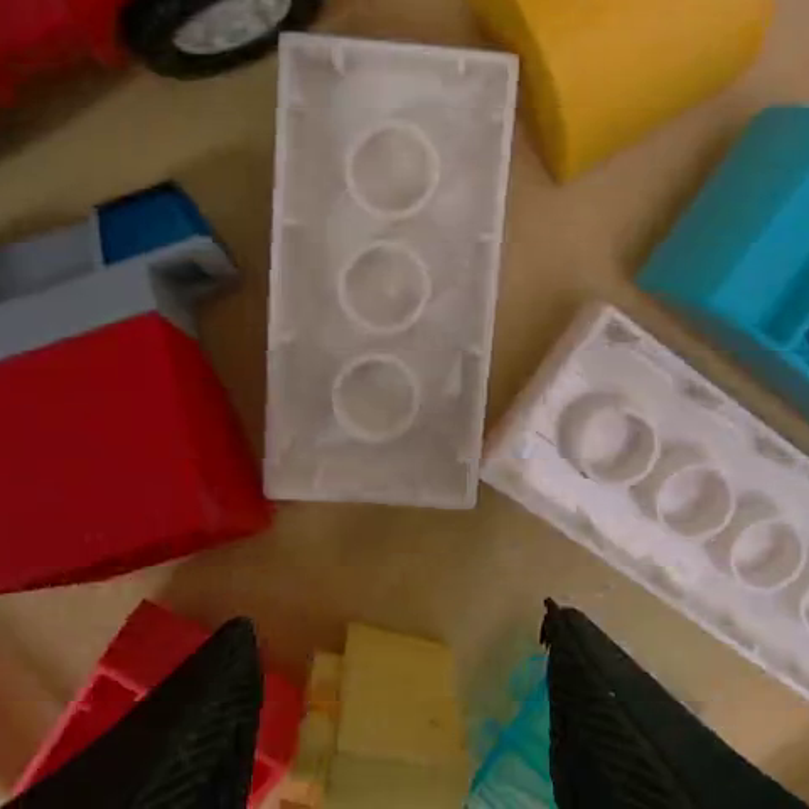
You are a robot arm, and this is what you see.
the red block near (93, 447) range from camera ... 0.08 meters.
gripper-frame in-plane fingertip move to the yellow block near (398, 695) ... Left by 0.00 meters / down by 0.01 meters.
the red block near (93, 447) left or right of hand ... Left.
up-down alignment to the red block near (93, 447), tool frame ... Up by 0.03 meters.
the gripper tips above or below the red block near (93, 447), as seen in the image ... Below.
